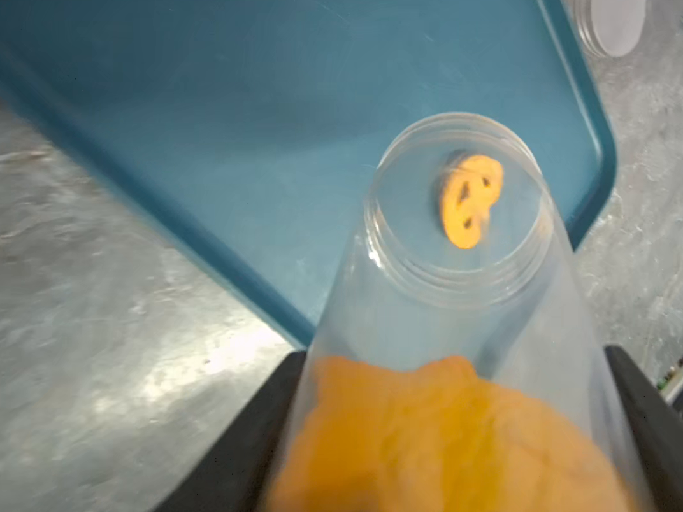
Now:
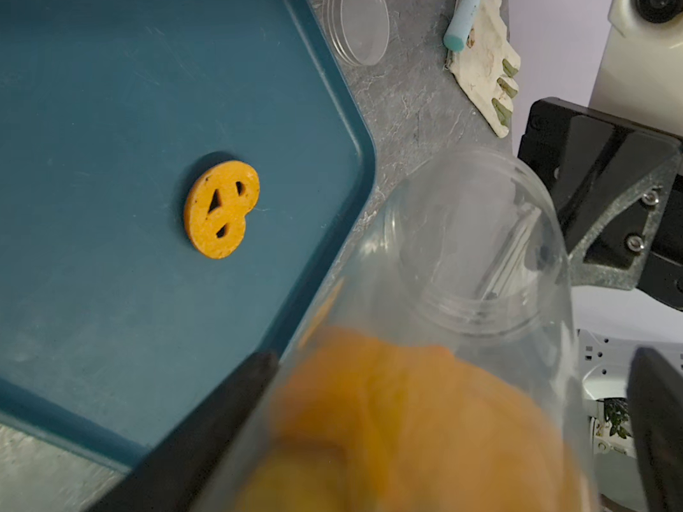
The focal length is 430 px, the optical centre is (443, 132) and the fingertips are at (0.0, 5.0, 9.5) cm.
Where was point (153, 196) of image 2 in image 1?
[415, 183]
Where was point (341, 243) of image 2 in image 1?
[574, 246]
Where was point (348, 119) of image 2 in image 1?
[590, 115]
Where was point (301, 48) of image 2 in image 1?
[549, 42]
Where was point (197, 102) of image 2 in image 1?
[453, 98]
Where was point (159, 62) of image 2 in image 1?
[424, 65]
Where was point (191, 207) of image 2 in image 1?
[445, 195]
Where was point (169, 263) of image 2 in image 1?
[423, 245]
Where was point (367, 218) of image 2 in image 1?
[601, 223]
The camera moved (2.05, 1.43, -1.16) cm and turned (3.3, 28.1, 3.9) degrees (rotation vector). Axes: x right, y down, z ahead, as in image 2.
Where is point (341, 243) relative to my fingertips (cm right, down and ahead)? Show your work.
In image 1: (574, 246)
Lens distortion: small
With the camera's turn undone = (574, 246) rotated by (-3.3, -28.1, -3.9) degrees = (367, 268)
Parallax in x = 367 − 341 = 26 px
Pixels from centre = 367 − 443 = -76 px
Depth = (focal length × move right − pixels from centre × move ahead) / parallax = (430 × 2.05 − (-76) × (-1.16)) / 26 = (881.5 − 88.16) / 26 = 793.34 / 26 = 30.5 cm
Right of the camera ≈ -7.3 cm
Down from the camera ≈ 7.4 cm
From the fingertips = (right, down, depth) − fingertips = (-7.3, 7.4, 30.5) − (0.0, 5.0, 9.5) = (-7.3, 2.4, 21.0) cm
Between the fingers? no
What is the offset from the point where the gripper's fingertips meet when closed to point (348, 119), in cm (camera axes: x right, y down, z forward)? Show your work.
In image 1: (590, 115)
Lens distortion: small
With the camera's turn undone = (590, 115) rotated by (-3.3, -28.1, -3.9) degrees = (373, 138)
Parallax in x = 373 − 348 = 25 px
Pixels from centre = 373 − 443 = -70 px
Depth = (focal length × move right − pixels from centre × move ahead) / parallax = (430 × 2.05 − (-70) × (-1.16)) / 25 = (881.5 − 81.2) / 25 = 800.3 / 25 = 32.0 cm
Right of the camera = (x − centre x) × depth / focal length = (348 − 443) × 32.0 / 430 = -7.1 cm
Down from the camera = (y − centre y) × depth / focal length = (119 − 132) × 32.0 / 430 = -1.0 cm
From the fingertips = (right, down, depth) − fingertips = (-7.1, -1.0, 32.0) − (0.0, 5.0, 9.5) = (-7.1, -6.0, 22.5) cm
Between the fingers? no
